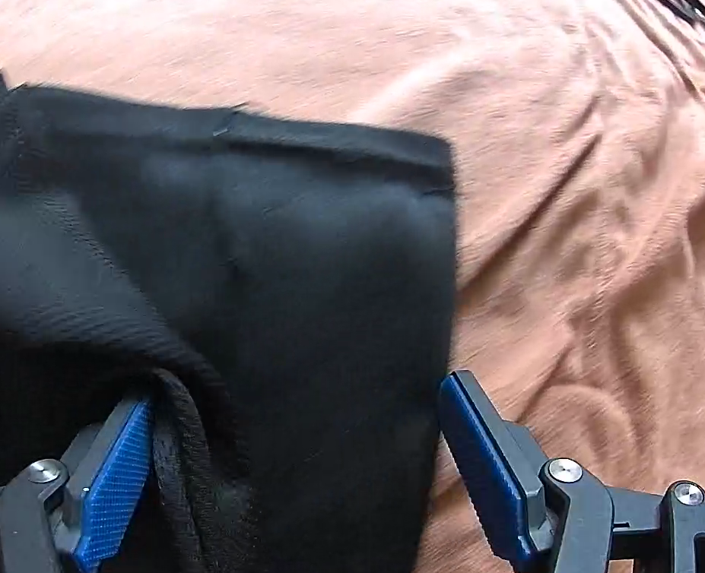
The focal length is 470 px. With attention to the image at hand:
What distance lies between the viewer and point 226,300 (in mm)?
121

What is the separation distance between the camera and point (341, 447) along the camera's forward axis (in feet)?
0.39

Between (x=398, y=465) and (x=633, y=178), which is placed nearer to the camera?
(x=398, y=465)

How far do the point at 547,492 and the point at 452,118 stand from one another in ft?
0.46

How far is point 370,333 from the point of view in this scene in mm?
126

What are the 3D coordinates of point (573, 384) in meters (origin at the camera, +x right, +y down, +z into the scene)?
(0.075, 0.033, 0.144)

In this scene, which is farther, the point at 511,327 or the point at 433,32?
the point at 433,32

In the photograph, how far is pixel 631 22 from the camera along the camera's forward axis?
0.24 m

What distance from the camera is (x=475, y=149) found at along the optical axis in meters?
0.17

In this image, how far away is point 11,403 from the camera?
0.314 ft

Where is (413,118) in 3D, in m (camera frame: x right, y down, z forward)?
(0.024, -0.063, 0.168)

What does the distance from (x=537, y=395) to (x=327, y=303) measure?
0.248ft

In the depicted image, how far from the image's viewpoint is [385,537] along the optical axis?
0.12 metres

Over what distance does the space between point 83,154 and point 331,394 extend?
0.11 m

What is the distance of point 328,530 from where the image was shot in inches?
4.42

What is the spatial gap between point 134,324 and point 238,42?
134 mm

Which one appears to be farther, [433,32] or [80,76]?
[433,32]

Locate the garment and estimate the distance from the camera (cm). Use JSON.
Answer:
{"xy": [189, 278], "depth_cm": 12.1}
